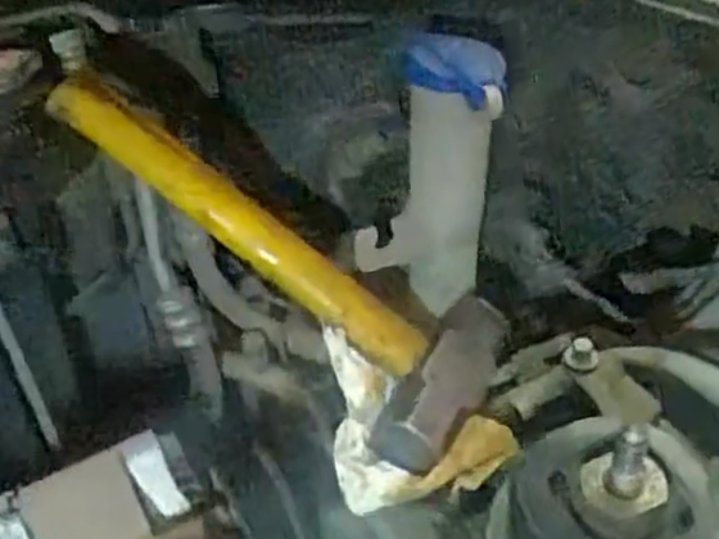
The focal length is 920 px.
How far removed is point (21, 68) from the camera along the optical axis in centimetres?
50.5

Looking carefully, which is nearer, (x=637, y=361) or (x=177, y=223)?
(x=637, y=361)

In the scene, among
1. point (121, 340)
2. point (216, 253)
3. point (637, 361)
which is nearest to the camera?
point (637, 361)

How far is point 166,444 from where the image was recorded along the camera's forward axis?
51.5cm

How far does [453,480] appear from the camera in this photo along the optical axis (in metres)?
0.473

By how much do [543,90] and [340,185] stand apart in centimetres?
14.9

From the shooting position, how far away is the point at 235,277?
1.954ft

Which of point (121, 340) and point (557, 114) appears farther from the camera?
point (121, 340)

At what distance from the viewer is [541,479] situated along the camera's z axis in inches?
14.51

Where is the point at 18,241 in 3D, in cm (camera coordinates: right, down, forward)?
(-22.5, -1.8, 62.0)

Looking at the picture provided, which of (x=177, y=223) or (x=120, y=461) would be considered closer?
(x=120, y=461)

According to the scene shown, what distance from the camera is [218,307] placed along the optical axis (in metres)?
0.596

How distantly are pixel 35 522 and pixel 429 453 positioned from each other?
0.205 m

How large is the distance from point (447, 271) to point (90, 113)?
8.73 inches

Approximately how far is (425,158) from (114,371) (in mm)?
370

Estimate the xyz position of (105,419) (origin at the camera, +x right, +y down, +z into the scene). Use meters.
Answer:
(-0.205, 0.121, 0.758)

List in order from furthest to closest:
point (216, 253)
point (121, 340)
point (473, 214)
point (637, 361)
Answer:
point (121, 340) > point (216, 253) > point (473, 214) > point (637, 361)

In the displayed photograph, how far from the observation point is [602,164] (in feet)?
1.733

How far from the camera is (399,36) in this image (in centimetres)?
53.0

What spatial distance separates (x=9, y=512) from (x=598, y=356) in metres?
0.313

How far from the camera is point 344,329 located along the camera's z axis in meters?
0.497

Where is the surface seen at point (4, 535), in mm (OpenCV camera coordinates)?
(-180, 135, 476)
